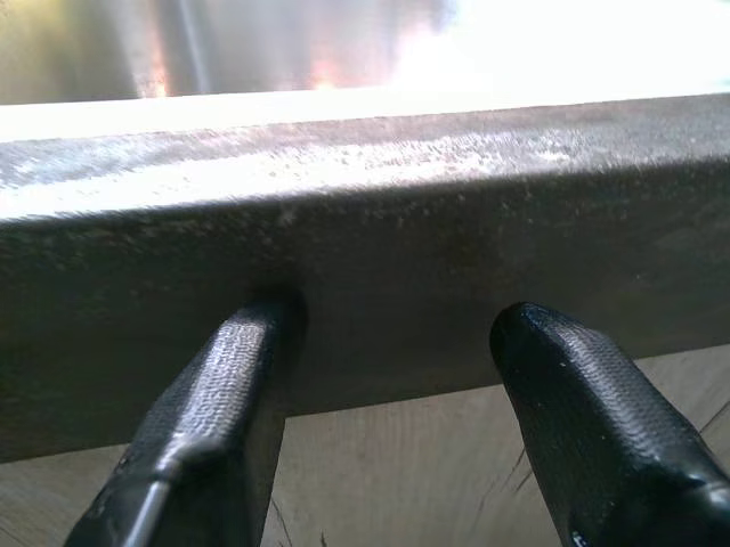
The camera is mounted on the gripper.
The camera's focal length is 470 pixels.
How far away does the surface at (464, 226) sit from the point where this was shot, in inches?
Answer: 3.6 in
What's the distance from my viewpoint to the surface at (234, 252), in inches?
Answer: 3.4 in
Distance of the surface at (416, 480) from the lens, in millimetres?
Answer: 237 mm
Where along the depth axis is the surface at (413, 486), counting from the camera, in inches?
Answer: 9.5 in
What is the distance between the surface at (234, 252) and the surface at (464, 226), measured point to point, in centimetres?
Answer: 4.5 cm
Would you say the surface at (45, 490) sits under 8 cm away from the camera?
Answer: No
